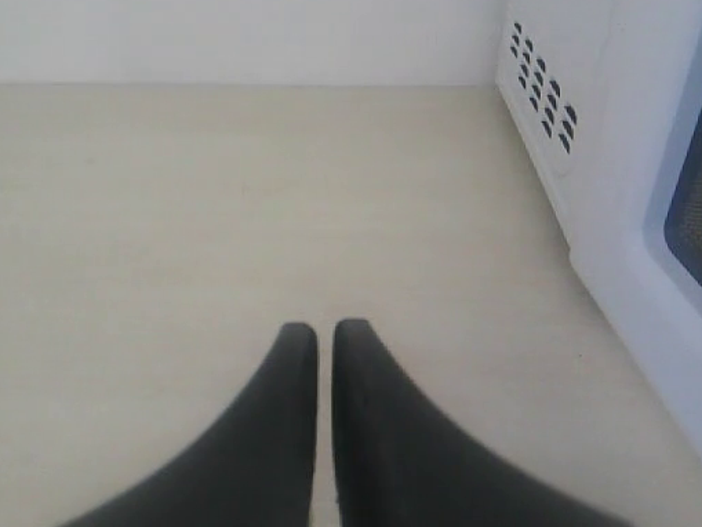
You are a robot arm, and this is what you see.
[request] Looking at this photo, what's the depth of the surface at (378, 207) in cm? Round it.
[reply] 50
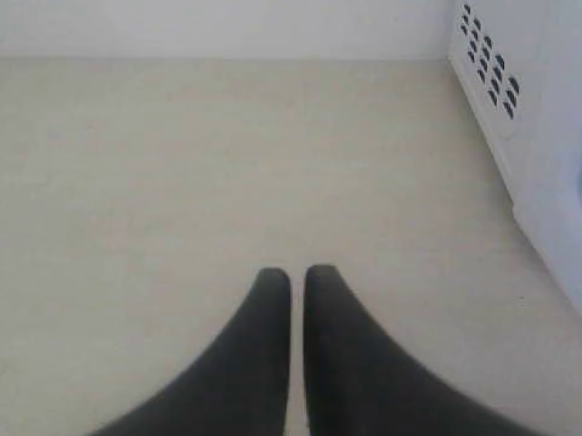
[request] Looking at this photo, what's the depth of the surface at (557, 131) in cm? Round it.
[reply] 36
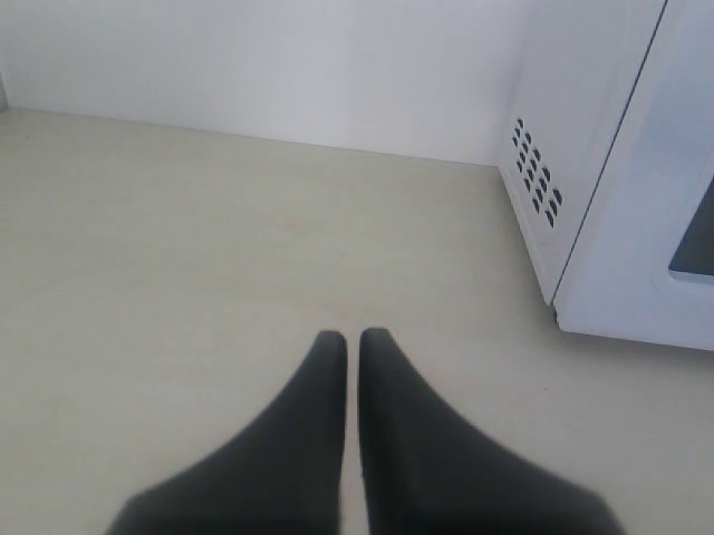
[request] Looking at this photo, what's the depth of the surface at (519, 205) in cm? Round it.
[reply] 55
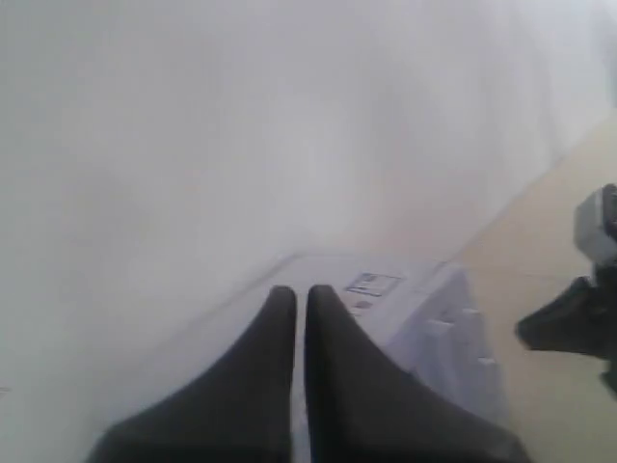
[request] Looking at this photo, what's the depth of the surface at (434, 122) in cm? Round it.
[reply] 81
